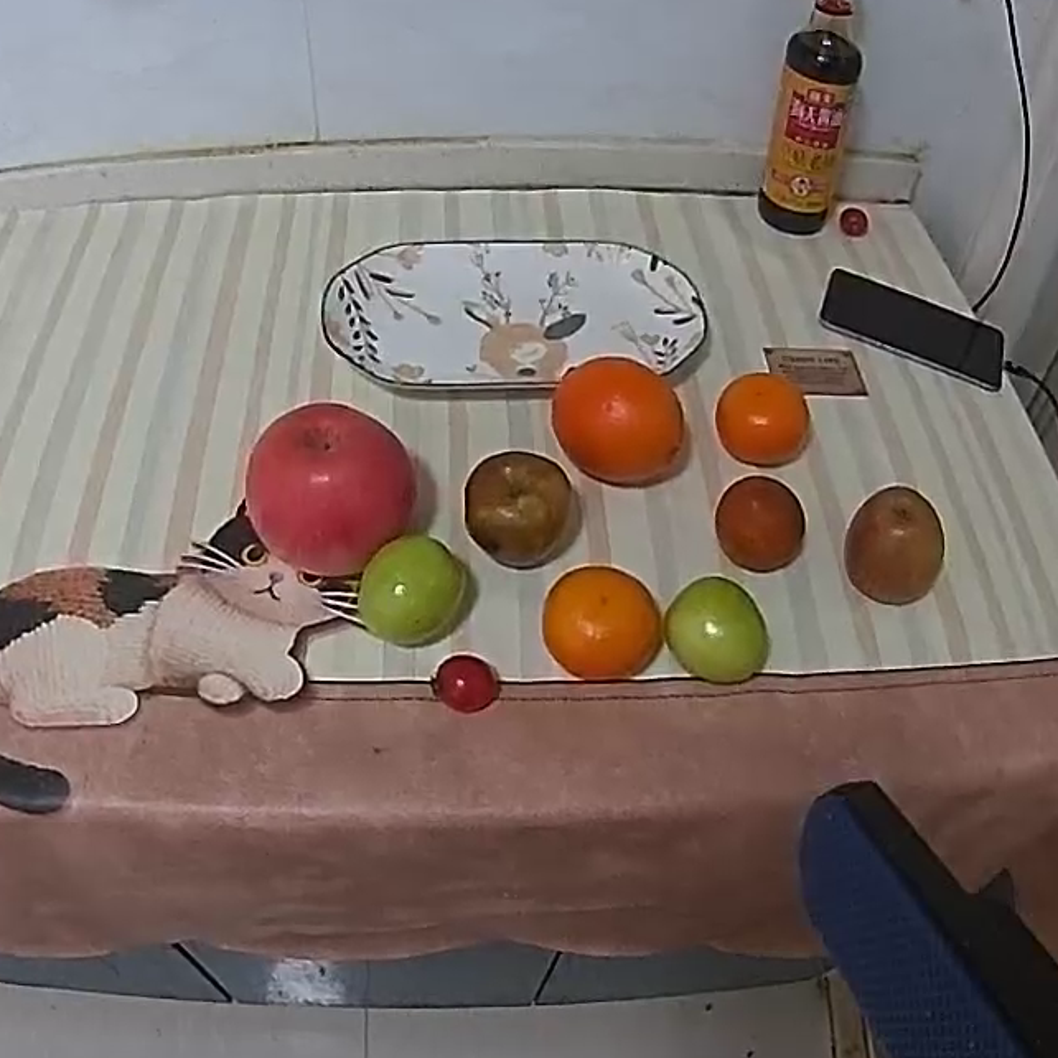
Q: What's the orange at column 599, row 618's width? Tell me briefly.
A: Best guess: 64mm.
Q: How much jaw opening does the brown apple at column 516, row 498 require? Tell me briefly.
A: Probably around 63mm.
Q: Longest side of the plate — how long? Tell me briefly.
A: Estimated 278mm.
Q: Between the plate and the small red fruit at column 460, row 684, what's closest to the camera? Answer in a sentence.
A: The nearer one is the small red fruit.
